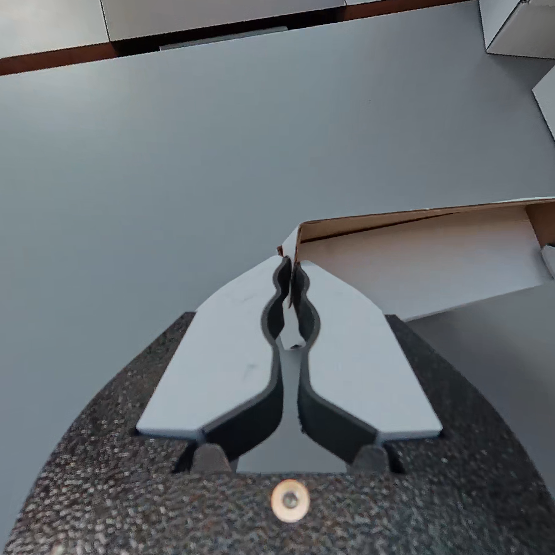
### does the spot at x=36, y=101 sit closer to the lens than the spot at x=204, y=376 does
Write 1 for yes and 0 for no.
0

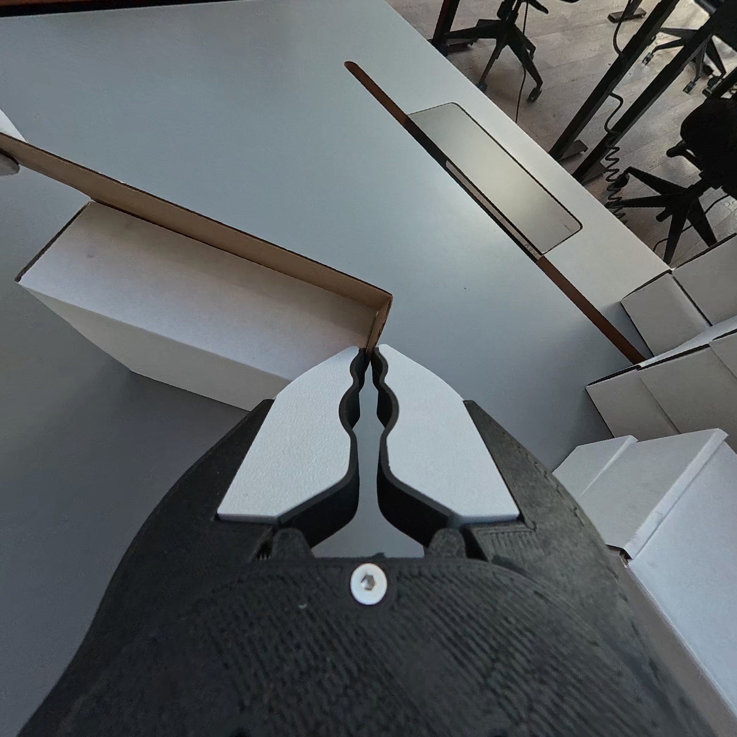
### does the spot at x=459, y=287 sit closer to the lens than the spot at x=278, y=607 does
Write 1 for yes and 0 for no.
0

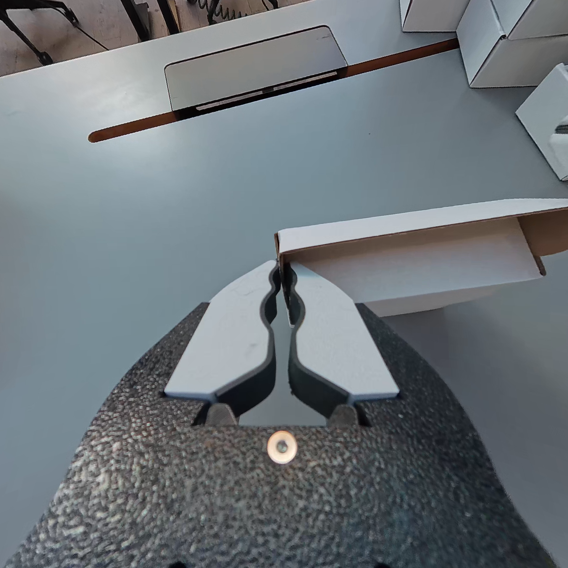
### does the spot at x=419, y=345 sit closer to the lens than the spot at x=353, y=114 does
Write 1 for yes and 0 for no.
1

